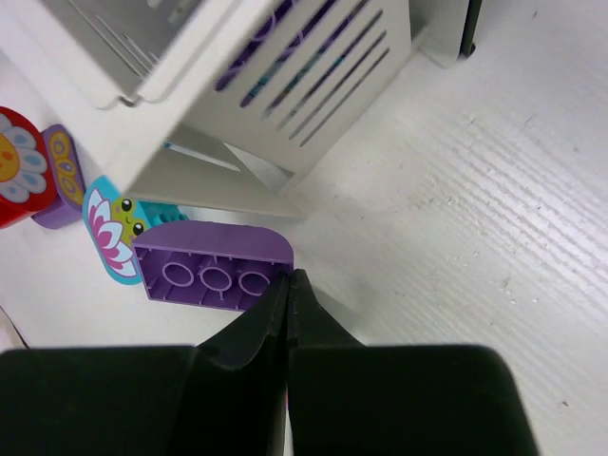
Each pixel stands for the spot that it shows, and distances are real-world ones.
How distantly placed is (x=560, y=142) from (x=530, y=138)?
1.2 cm

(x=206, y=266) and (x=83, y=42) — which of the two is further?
(x=206, y=266)

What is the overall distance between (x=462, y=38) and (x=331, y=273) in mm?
123

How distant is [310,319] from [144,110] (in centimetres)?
6.0

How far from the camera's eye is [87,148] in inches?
3.08

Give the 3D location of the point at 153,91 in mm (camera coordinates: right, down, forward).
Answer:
(-29, -27, 72)

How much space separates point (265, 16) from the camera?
0.225 ft

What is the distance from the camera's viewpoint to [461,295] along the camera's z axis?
0.176 meters

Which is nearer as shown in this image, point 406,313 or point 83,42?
point 83,42

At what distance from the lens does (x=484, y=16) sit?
17.2cm

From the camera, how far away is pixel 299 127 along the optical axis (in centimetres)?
14.2

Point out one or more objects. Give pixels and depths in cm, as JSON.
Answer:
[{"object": "slotted white bin", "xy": [379, 66], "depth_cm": 14.8}, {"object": "purple brick", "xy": [211, 271], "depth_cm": 14.8}]

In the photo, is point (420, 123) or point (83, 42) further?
point (420, 123)

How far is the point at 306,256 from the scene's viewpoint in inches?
7.87

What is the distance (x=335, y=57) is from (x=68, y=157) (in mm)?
205

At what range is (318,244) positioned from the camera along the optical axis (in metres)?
0.198

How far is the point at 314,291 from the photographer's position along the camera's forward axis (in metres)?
0.198

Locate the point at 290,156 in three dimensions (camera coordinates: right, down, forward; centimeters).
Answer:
(-0.6, -3.1, 15.4)
